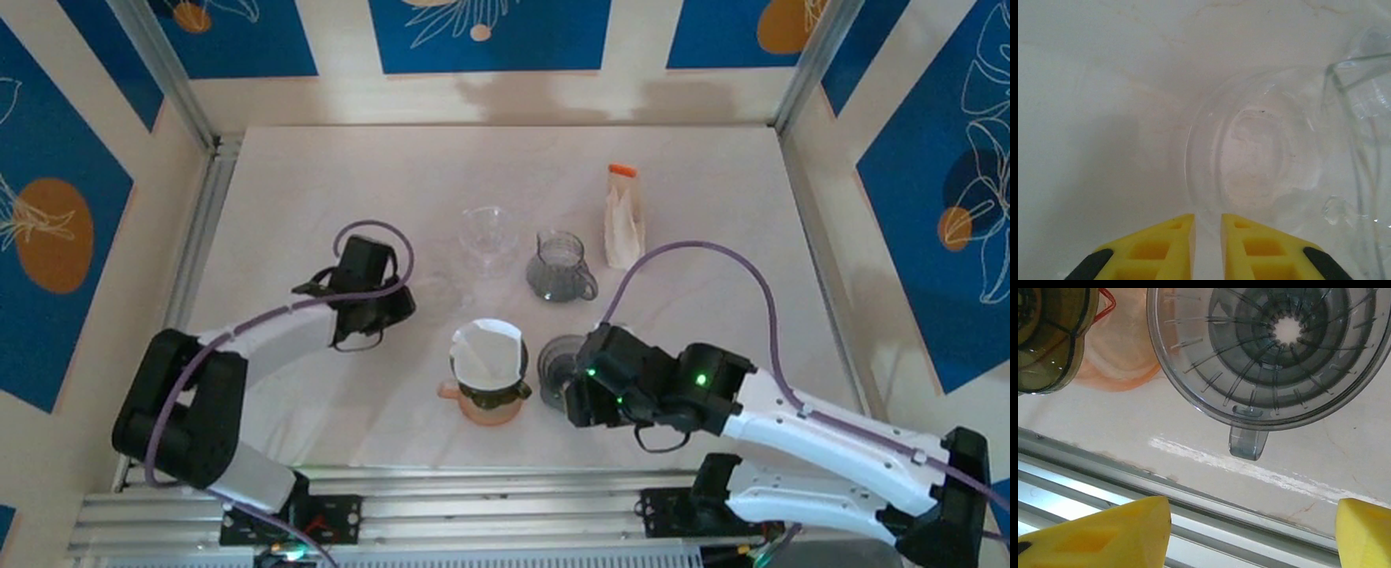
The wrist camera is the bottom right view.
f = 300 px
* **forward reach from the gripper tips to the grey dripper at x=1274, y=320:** 13.5 centimetres
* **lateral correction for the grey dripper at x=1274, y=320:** right
